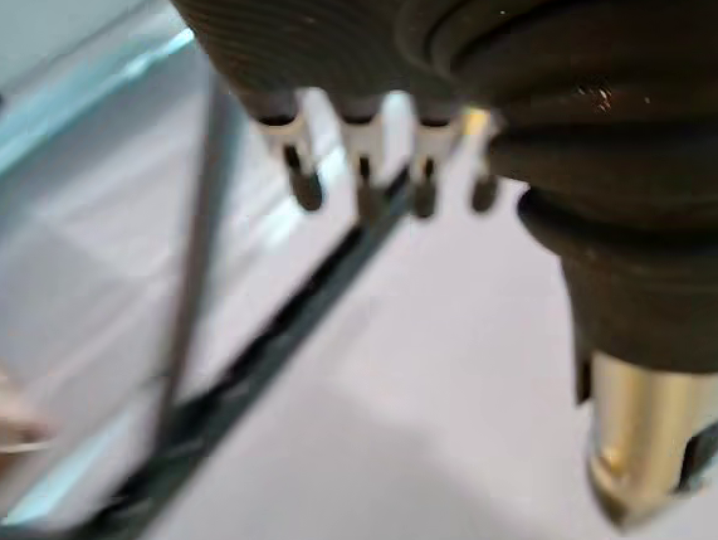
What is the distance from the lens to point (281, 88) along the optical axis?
93 millimetres

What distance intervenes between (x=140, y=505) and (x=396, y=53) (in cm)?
33.1

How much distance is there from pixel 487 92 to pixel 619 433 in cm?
6.4

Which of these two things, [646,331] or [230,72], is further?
[230,72]

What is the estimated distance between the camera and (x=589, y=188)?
2.05 inches

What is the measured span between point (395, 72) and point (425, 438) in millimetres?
540

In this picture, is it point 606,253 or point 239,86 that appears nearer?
point 606,253

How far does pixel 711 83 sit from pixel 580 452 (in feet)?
1.861

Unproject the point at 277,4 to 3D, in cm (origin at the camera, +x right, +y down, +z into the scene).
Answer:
(-1.4, -4.8, 7.2)

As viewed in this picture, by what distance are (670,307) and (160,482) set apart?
13.19 inches

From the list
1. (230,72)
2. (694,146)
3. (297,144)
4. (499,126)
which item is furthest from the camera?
(297,144)

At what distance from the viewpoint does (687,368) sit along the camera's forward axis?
0.055 meters

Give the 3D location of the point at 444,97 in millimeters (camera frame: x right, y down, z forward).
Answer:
(21, -41, 93)

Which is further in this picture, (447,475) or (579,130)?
(447,475)

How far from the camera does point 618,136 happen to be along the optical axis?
4.7 centimetres

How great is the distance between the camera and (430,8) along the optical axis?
0.058 metres

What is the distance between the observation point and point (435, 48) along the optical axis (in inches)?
2.50

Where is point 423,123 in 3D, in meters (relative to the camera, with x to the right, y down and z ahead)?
(0.021, -0.047, 0.124)

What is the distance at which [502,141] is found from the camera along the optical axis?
0.065 meters

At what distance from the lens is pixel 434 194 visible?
0.510 feet

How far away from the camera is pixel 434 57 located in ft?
0.217

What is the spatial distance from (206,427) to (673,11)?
0.343 m

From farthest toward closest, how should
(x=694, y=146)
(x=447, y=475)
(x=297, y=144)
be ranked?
1. (x=447, y=475)
2. (x=297, y=144)
3. (x=694, y=146)
